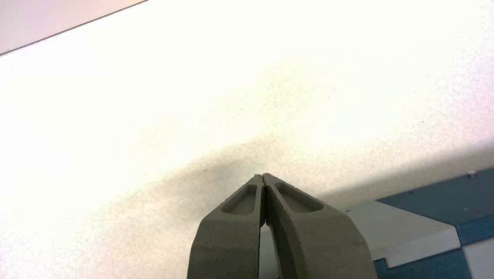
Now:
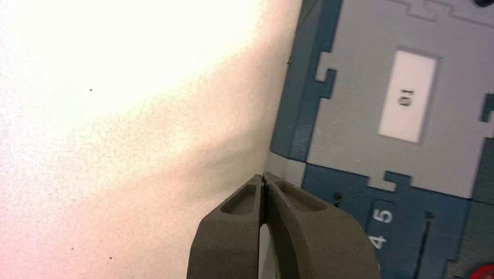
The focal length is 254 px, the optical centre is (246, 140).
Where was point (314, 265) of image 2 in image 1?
on the gripper
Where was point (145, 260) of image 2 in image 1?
out of view
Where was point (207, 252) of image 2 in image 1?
on the gripper
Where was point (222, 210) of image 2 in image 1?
on the gripper
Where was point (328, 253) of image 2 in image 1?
on the gripper
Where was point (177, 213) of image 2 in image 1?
out of view
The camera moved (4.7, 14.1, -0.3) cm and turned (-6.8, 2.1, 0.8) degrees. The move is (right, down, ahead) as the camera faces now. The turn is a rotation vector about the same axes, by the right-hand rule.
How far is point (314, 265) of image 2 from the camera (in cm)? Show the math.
Same point in image 1: it moves with the camera, so can't triangulate
Estimated depth ≈ 6.9 cm
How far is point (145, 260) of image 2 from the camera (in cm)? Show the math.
Same point in image 1: out of view, so can't triangulate
Estimated depth ≈ 21.4 cm
